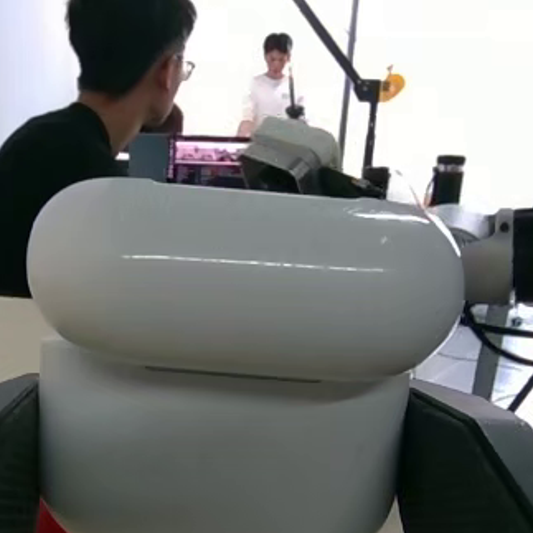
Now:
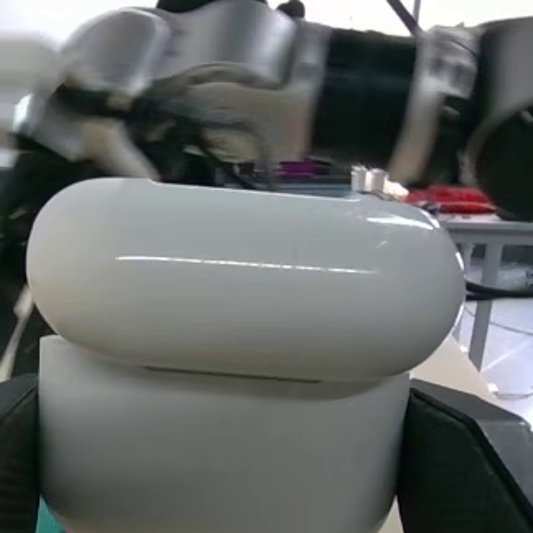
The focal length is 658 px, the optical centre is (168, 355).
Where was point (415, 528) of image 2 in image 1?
on the gripper
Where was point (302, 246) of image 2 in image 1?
moved
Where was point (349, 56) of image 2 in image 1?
moved
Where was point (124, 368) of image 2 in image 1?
moved
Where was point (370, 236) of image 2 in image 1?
moved
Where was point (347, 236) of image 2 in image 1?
moved
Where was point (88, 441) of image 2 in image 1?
moved
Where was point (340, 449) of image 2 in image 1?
moved
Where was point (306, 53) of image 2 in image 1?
moved
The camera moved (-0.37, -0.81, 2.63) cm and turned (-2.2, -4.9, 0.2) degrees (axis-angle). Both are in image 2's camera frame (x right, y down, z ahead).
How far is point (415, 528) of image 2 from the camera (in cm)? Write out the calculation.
Match in image 1: it moves with the camera, so can't triangulate
Depth by eye ≈ 8.8 cm
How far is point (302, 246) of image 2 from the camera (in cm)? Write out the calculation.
Match in image 1: it moved, so can't triangulate
Depth by eye ≈ 7.7 cm
